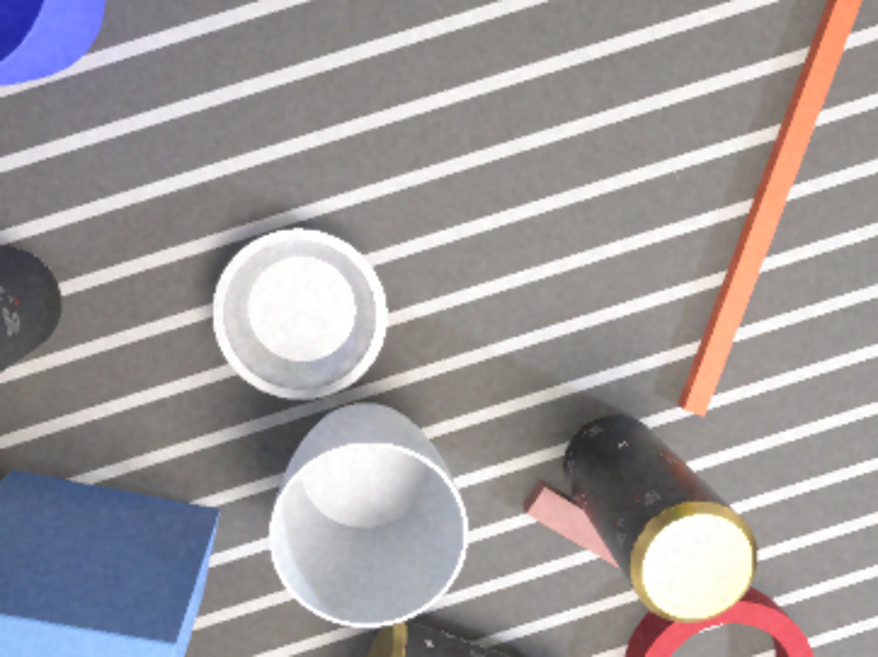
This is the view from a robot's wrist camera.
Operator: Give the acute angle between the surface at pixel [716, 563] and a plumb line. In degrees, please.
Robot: 90
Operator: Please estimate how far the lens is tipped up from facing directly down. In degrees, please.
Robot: 12
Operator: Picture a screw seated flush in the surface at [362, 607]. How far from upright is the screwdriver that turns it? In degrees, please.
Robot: 89
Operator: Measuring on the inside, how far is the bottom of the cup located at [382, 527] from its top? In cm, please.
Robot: 9.0
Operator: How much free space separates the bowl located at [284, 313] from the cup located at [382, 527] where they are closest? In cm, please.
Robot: 1.0
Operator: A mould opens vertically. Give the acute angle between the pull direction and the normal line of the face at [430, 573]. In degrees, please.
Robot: 88
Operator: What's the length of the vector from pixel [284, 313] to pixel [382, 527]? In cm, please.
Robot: 12.3
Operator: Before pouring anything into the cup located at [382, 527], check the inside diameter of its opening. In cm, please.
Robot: 8.2
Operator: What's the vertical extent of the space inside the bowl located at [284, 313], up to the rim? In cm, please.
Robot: 1.8
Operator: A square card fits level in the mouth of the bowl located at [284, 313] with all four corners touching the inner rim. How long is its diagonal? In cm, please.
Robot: 7.3
